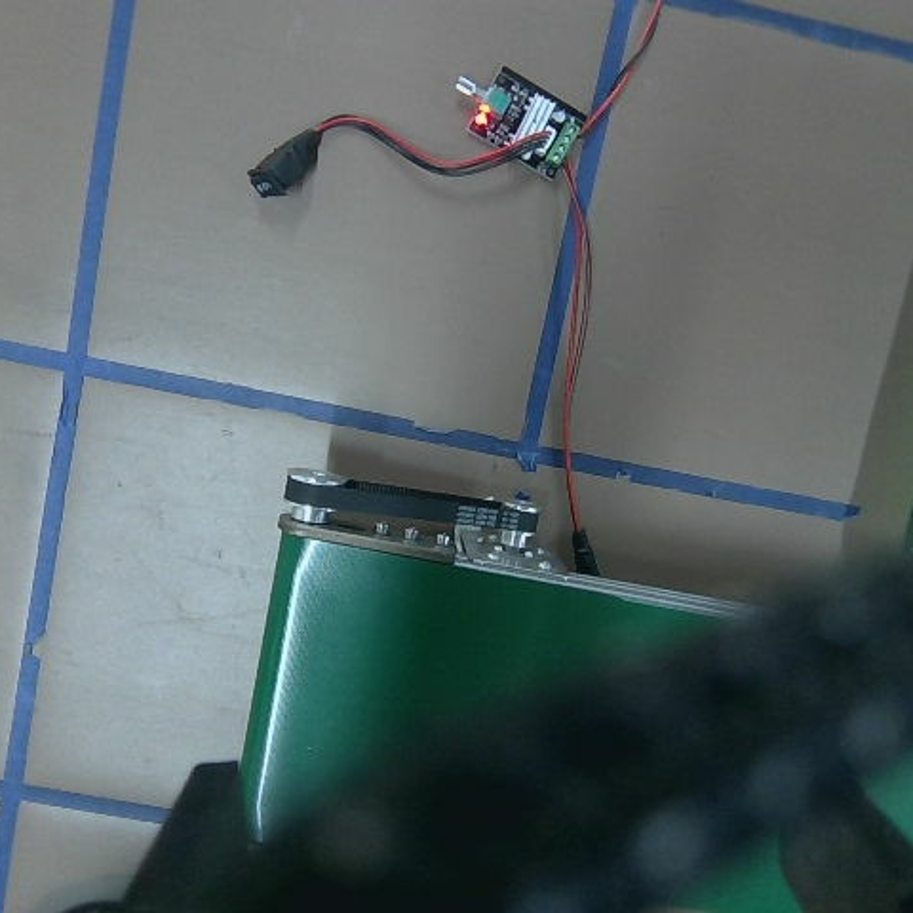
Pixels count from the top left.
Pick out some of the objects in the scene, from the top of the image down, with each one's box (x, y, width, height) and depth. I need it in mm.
- small circuit board: [456, 67, 130, 112], 436 mm
- black power connector: [247, 129, 74, 69], 429 mm
- black power connector: [573, 529, 28, 47], 473 mm

